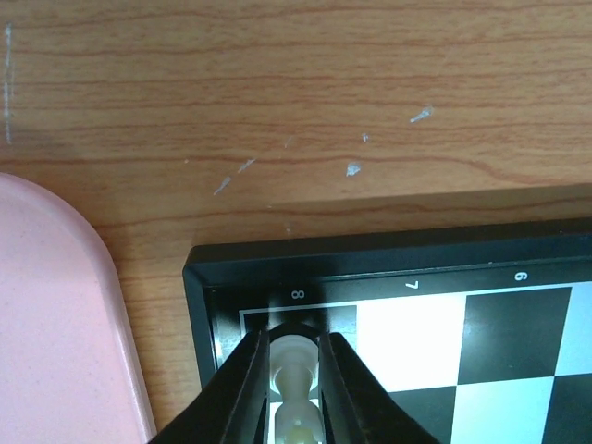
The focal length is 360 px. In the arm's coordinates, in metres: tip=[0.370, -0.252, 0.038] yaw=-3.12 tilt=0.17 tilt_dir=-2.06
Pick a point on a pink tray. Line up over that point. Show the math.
Pink tray: pixel (72, 388)
Going straight down, the gripper lands at: (294, 346)
Offset right in the picture ≈ -0.073 m
Offset up in the picture ≈ -0.026 m
Picture right, in the arm's axes = (cos(yaw), sin(yaw)) = (cos(-3.12), sin(-3.12)) = (-1.000, -0.022)
Picture up, in the arm's axes = (-sin(yaw), cos(yaw)) = (0.022, -1.000)
Move = offset right * picture right + offset up * picture up = -0.073 * (-1.000, -0.022) + (-0.026) * (0.022, -1.000) = (0.072, 0.028) m
Goal = tip + move = (0.370, -0.252) + (0.072, 0.028) = (0.442, -0.224) m
Length of the move = sqrt(0.072^2 + 0.028^2) = 0.077 m
Lined up to begin with (within 0.02 m)? 0.077 >= 0.02, so no
